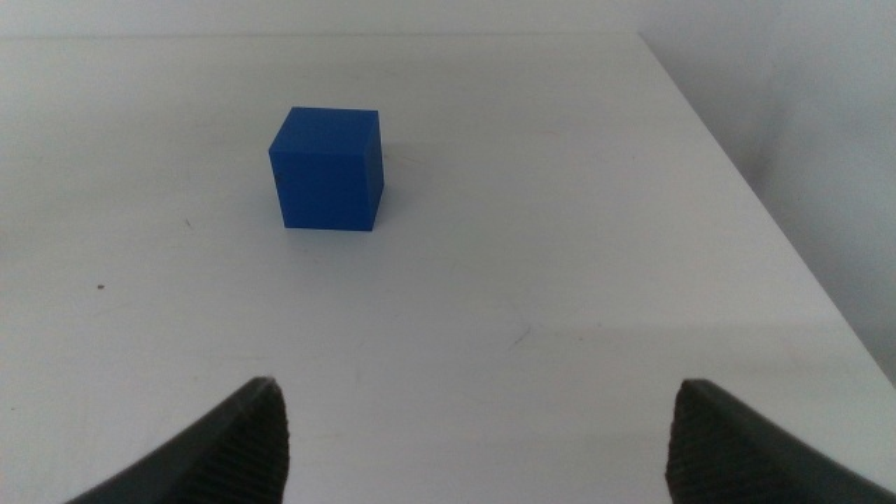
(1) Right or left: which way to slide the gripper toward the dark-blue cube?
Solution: Left
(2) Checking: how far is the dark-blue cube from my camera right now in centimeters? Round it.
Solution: 34 centimetres
